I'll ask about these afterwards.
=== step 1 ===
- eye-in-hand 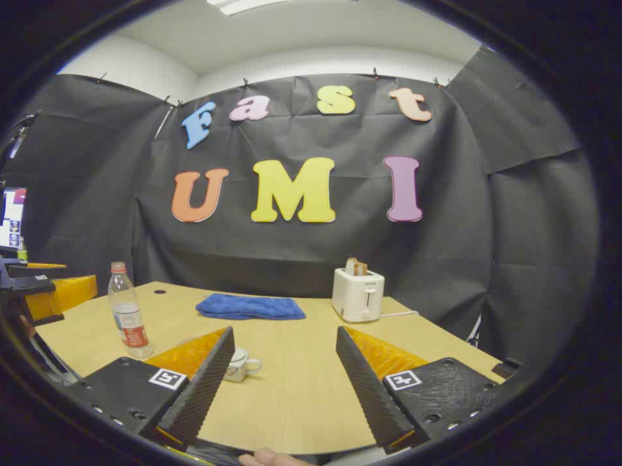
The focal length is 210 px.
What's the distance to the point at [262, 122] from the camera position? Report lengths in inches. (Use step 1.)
It's about 35.5 inches away.
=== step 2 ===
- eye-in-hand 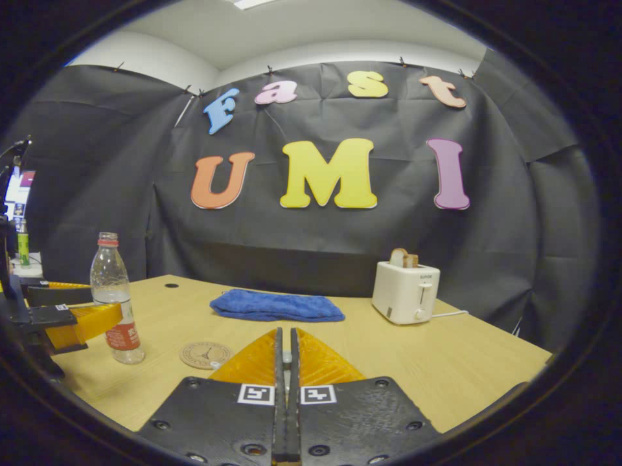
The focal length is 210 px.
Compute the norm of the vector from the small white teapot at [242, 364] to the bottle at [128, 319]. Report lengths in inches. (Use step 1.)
approx 9.0 inches
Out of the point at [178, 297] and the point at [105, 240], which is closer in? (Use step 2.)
The nearer one is the point at [105, 240].
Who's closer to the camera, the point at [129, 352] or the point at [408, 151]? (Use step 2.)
The point at [129, 352] is in front.
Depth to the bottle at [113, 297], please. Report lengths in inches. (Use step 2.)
It's roughly 6.8 inches from the lens.
